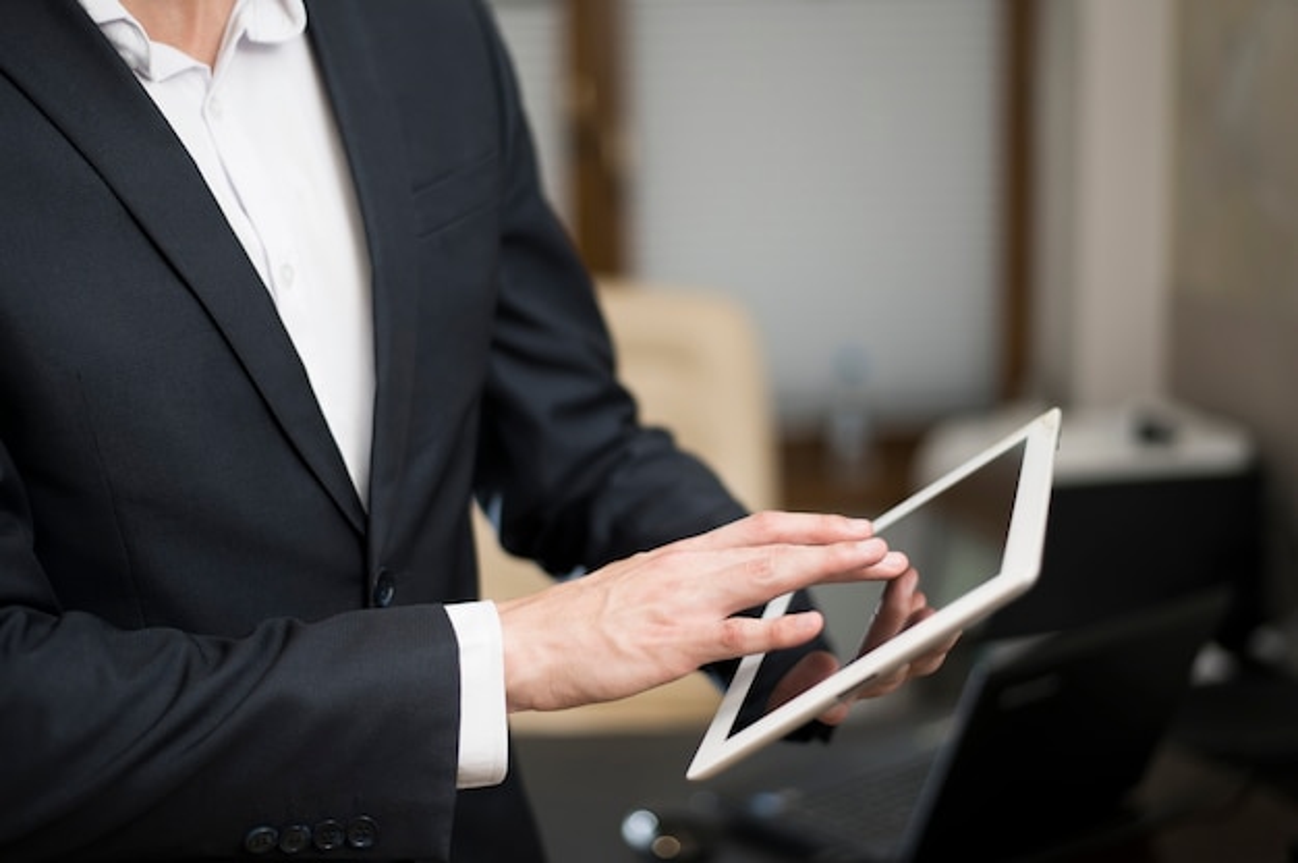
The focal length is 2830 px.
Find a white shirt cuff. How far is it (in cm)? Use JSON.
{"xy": [482, 696], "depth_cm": 130.5}
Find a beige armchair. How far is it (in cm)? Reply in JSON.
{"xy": [708, 422], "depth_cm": 246.7}
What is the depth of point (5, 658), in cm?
126.2
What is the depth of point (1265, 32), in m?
2.743
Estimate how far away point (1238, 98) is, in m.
2.842
